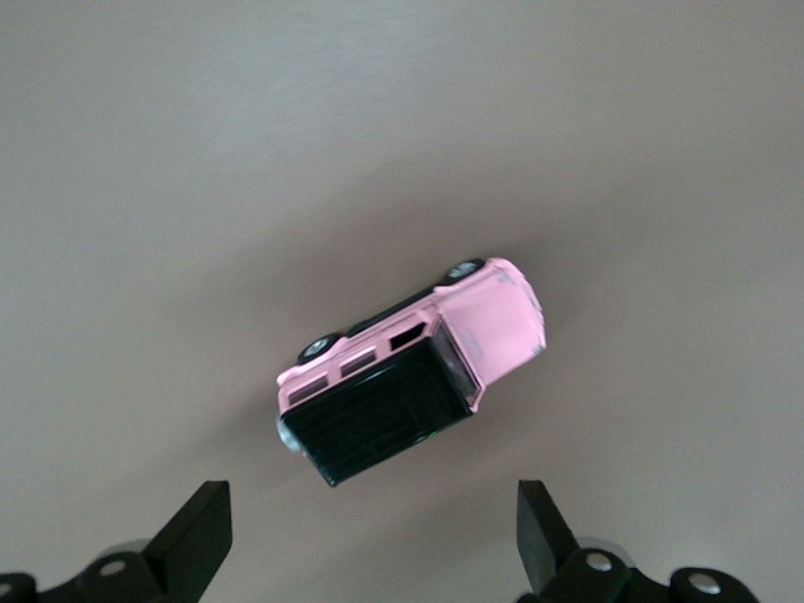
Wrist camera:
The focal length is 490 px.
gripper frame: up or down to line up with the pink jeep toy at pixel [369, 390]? up
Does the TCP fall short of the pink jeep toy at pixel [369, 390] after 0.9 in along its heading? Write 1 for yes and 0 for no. 1
